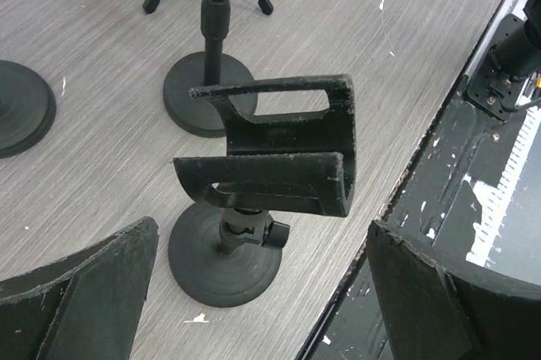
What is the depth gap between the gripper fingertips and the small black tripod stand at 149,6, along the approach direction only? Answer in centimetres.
35.9 centimetres

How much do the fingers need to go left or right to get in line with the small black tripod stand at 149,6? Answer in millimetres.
146 millimetres to the left

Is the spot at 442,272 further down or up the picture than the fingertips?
down

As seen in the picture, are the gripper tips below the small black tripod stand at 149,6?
yes

